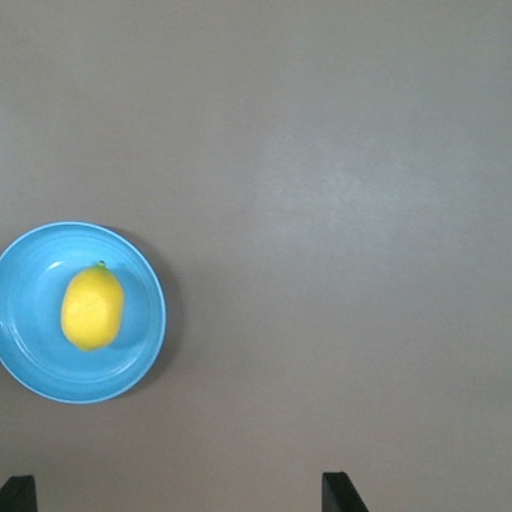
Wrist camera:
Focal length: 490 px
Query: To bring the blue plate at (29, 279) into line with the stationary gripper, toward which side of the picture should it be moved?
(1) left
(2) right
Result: (2) right
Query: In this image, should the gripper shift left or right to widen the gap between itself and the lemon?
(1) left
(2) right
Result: (2) right
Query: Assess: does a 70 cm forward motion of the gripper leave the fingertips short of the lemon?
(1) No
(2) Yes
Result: (1) No
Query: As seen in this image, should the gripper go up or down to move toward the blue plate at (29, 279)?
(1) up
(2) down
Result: (1) up
